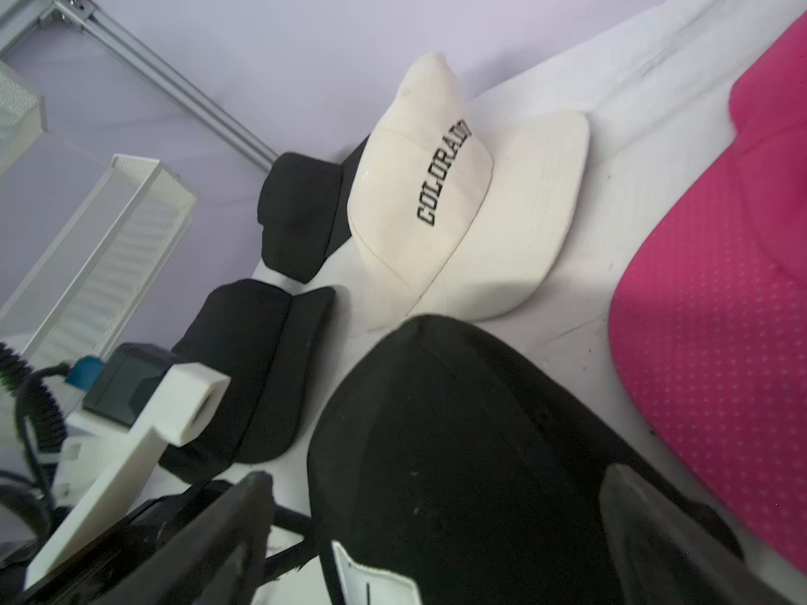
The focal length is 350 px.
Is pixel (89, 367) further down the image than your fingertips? No.
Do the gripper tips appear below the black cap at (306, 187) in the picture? Yes.
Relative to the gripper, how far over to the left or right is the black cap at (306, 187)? Approximately 17.3 cm to the left.
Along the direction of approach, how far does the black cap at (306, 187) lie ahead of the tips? Around 40.6 cm to go.
